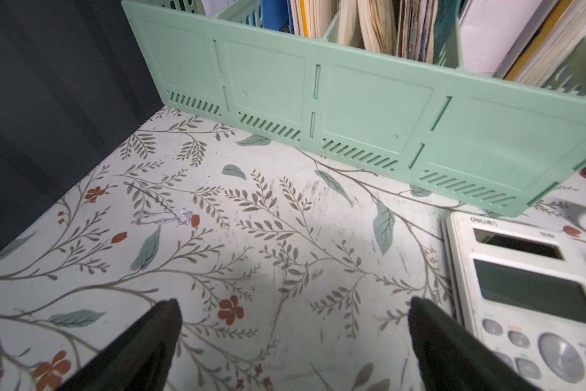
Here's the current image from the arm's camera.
<question>From where this photo was taken, how far away is the white calculator seen at [530, 303]? No need to be exact.</question>
<answer>13 cm.</answer>
<question>Left of the end effector or right of it, where's the white calculator seen at [530, 303]?</question>
<answer>right</answer>
